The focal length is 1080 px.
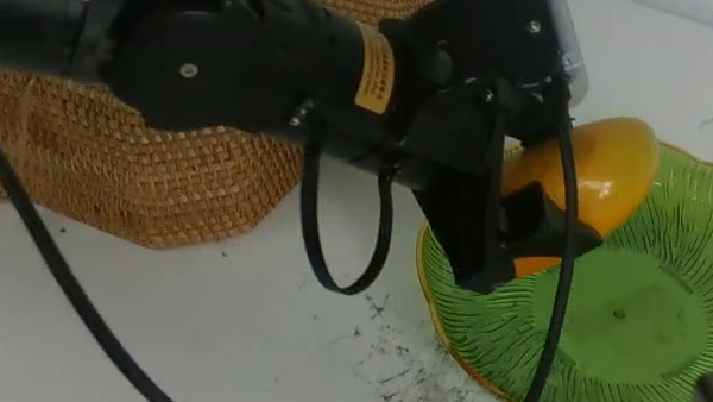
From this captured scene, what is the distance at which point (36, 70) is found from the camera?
37.3 cm

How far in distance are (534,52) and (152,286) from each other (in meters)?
0.318

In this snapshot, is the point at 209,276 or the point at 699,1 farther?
the point at 699,1

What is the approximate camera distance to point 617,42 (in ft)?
2.809

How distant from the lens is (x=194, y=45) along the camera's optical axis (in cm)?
37.1

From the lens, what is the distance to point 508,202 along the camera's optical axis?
0.475m

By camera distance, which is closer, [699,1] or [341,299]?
[341,299]

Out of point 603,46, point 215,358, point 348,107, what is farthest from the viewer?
point 603,46

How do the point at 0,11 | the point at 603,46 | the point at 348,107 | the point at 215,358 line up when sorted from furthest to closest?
the point at 603,46 > the point at 215,358 > the point at 348,107 > the point at 0,11

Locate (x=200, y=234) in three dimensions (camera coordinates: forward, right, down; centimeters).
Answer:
(67.8, -9.7, 2.1)

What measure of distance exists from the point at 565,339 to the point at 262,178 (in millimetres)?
210

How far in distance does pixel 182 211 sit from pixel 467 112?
26.3 cm

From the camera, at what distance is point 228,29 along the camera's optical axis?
0.372 meters

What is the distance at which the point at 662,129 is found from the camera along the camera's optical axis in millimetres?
769

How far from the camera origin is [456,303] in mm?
636

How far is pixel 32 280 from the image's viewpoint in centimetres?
66.7

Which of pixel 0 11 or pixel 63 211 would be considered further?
pixel 63 211

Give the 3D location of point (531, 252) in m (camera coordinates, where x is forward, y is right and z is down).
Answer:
(0.471, 0.077, 0.023)

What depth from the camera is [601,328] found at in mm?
636

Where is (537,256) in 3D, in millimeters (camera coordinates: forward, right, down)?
(475, 81, 25)

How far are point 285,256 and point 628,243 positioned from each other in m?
0.219

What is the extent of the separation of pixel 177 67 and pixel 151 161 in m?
0.254

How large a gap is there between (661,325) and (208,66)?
36.9 cm
